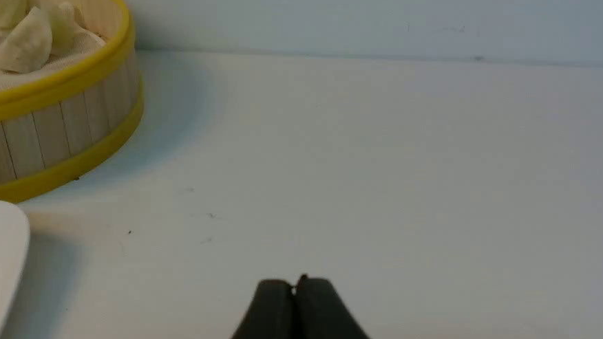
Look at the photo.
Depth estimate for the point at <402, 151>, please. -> About 45.9 centimeters
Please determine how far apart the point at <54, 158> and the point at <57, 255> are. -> About 7.7 centimeters
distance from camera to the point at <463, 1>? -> About 55.8 centimeters
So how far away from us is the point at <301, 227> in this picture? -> About 38.2 centimeters
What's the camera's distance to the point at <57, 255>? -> About 35.2 centimeters
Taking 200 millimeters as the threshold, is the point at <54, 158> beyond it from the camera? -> Yes
